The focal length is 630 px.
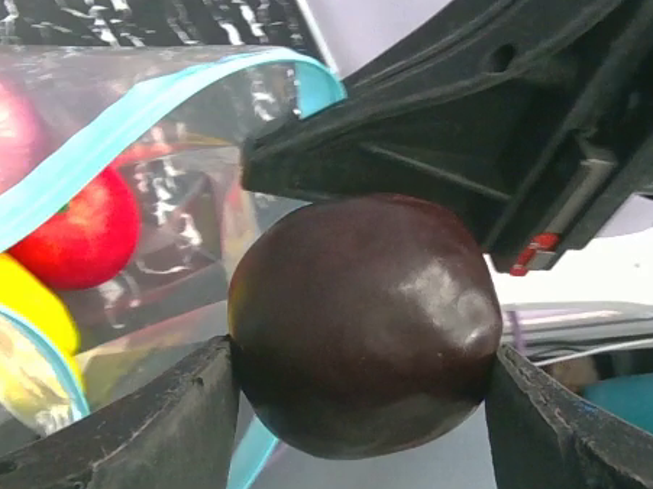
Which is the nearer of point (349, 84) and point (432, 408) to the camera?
point (432, 408)

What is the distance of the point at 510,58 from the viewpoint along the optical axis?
0.519 ft

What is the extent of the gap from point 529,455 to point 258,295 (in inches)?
2.46

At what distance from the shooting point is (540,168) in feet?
0.582

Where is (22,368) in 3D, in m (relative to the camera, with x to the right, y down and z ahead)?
(-0.118, 0.049, 0.249)

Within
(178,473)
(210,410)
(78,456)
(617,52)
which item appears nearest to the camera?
(78,456)

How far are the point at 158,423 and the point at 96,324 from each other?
333 millimetres

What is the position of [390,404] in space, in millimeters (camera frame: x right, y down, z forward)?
(13, 33, 125)

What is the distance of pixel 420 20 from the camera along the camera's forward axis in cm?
64.7

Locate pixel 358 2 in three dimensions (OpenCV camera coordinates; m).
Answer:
(0.035, -0.253, 0.668)

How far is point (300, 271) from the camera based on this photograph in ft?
0.425

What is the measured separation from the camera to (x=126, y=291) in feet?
1.388

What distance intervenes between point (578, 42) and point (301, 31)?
51.7 centimetres

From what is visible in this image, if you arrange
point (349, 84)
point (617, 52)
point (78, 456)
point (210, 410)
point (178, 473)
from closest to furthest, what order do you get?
1. point (78, 456)
2. point (178, 473)
3. point (210, 410)
4. point (617, 52)
5. point (349, 84)

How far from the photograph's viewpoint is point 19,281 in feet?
1.017

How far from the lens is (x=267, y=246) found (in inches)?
5.47

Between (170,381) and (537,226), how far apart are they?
0.389 ft

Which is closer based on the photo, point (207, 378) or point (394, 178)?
point (207, 378)

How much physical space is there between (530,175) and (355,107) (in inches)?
2.13

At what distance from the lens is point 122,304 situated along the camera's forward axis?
1.373 feet

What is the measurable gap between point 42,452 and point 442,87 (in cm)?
12.5

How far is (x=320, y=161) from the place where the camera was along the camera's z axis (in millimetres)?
185

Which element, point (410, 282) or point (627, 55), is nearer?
point (410, 282)
